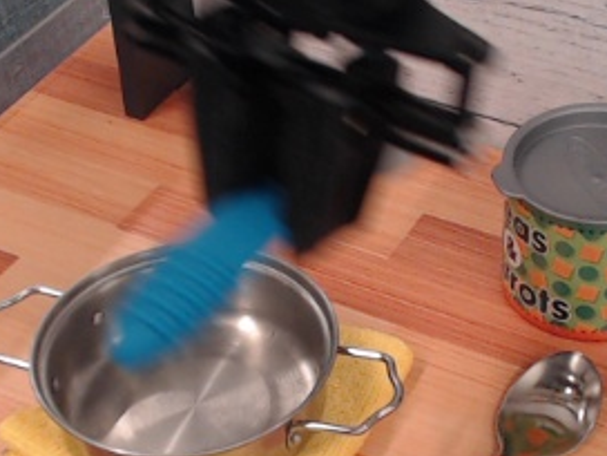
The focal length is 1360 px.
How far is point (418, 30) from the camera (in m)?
0.324
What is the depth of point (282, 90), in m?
0.346
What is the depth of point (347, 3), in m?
0.323
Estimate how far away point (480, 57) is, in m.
0.316
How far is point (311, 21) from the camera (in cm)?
32.3
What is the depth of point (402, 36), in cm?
32.0
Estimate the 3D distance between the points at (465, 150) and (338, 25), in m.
0.042
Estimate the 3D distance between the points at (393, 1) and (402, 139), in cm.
3.5
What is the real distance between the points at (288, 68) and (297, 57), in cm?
0.6
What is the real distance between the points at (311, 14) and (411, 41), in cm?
2.5
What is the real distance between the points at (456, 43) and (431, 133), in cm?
2.2
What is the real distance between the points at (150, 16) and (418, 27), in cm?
7.7
